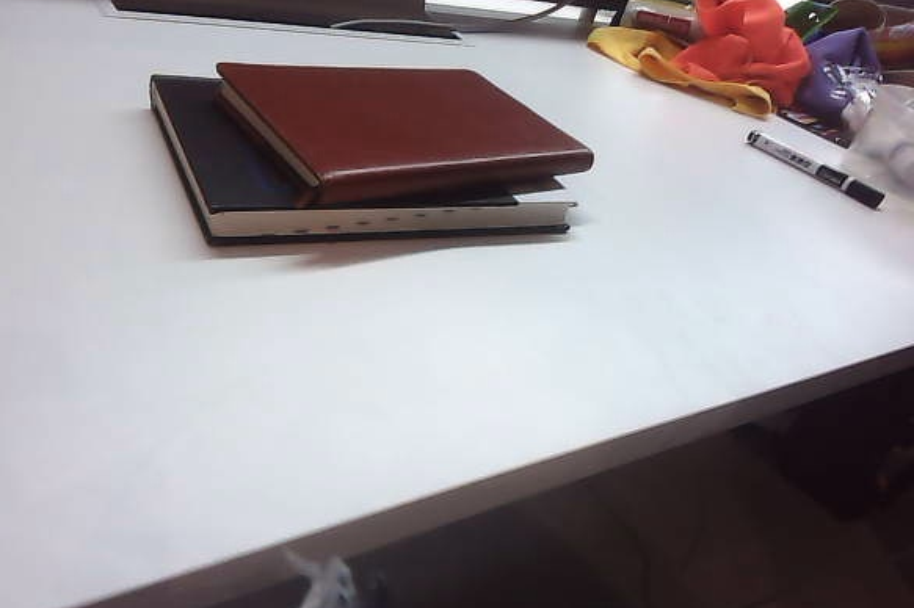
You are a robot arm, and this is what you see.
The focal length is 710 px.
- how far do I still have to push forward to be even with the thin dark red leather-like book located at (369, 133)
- Roughly 0.364 metres.
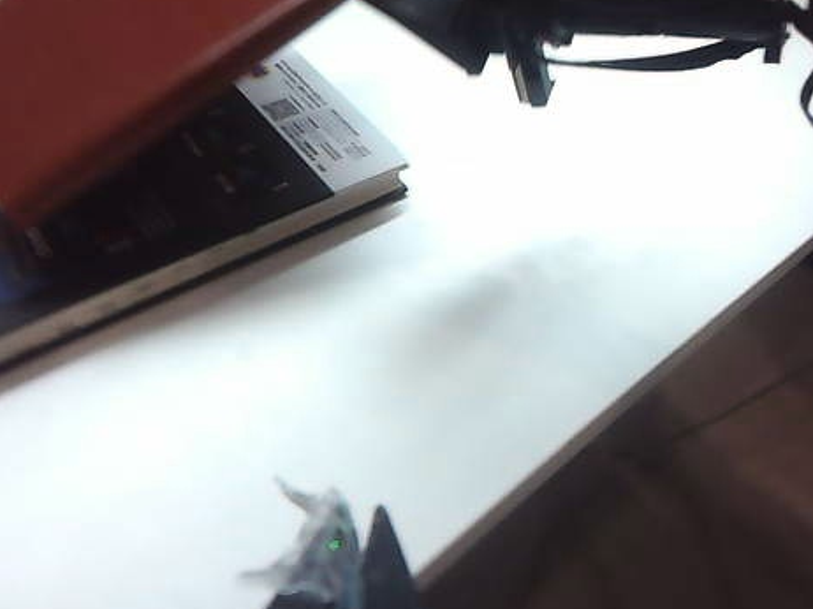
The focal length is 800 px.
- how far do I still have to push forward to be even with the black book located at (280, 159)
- Roughly 0.332 metres.
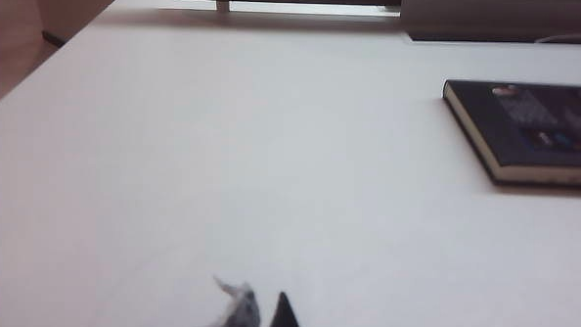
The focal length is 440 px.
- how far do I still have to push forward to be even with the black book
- Roughly 0.308 metres.
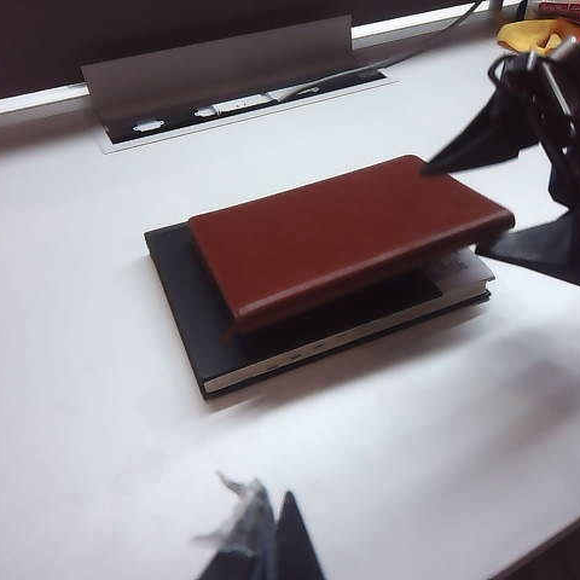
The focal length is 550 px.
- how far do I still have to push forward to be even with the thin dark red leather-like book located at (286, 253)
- Roughly 0.319 metres.
